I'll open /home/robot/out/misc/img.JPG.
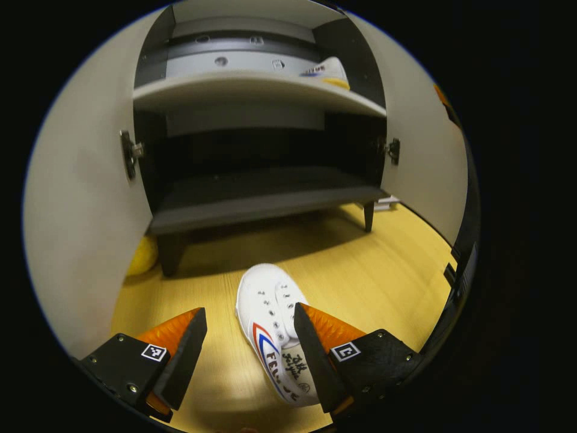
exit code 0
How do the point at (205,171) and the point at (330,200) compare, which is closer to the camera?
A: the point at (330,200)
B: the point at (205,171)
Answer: A
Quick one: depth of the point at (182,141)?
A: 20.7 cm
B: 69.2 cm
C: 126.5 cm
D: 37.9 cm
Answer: D
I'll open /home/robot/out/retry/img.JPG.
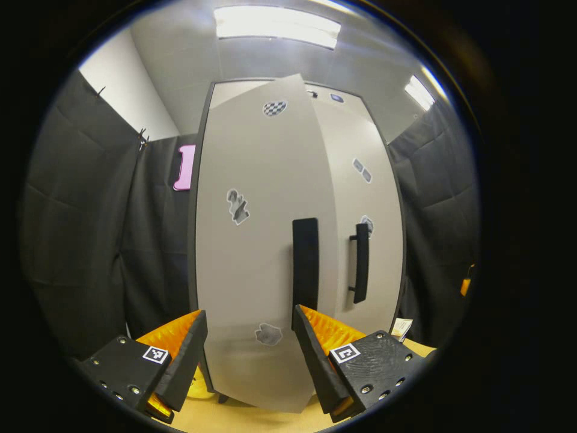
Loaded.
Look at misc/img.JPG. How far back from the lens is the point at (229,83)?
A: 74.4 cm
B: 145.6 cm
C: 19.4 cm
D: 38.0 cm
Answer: C
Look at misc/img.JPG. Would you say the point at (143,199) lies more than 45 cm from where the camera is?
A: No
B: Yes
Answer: A
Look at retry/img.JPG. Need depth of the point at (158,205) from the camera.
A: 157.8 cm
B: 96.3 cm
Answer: B
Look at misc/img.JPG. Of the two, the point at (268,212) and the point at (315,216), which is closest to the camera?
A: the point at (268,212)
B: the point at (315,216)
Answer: A
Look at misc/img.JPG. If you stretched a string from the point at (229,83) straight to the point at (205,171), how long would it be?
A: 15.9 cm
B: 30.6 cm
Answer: B
